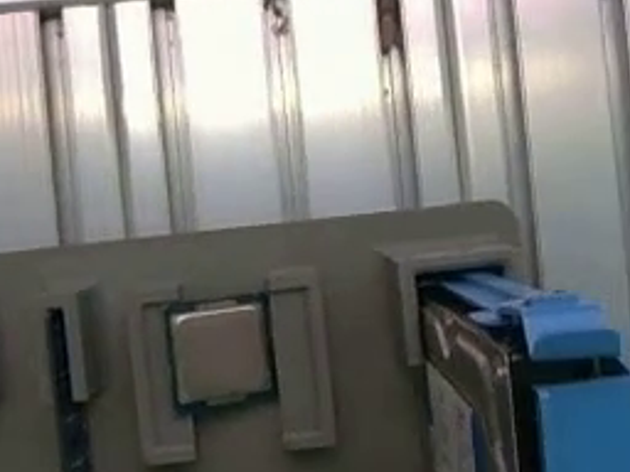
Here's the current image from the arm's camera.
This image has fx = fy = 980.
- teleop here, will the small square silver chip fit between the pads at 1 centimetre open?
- no
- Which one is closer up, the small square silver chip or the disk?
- the disk
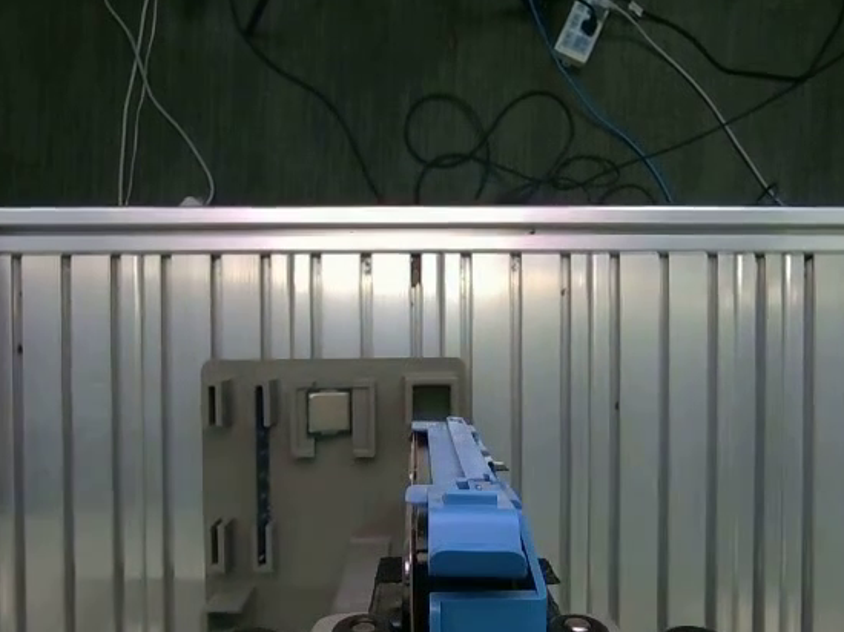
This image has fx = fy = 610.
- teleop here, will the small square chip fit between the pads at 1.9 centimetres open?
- no
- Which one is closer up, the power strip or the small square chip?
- the small square chip
